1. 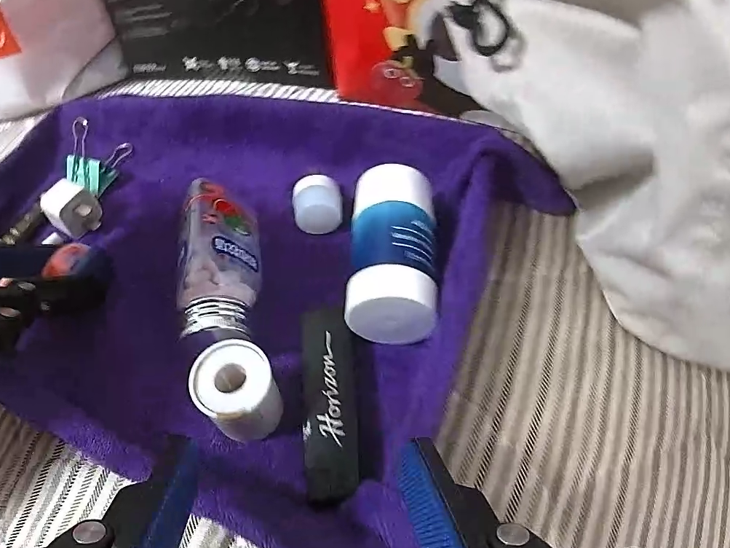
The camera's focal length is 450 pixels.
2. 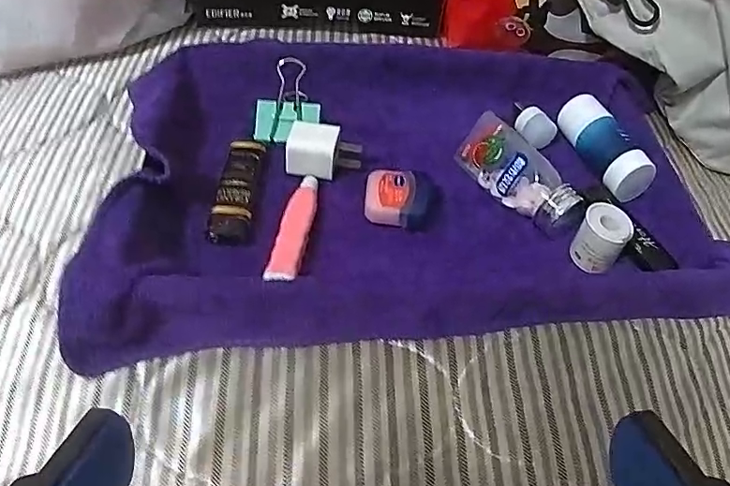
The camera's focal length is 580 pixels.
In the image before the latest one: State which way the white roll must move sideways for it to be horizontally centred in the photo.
right
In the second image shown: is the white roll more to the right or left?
right
